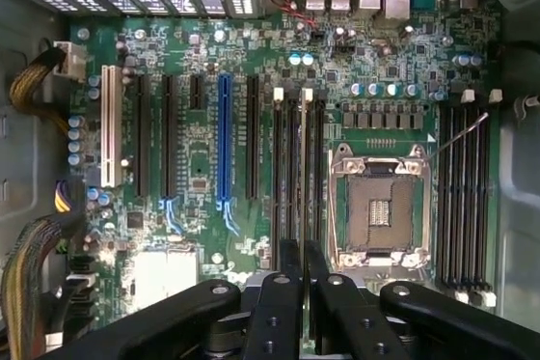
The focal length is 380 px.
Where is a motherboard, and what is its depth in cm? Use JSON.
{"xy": [228, 138], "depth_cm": 27.5}
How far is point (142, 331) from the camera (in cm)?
8.0
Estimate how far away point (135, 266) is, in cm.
28.3
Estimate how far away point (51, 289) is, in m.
0.273
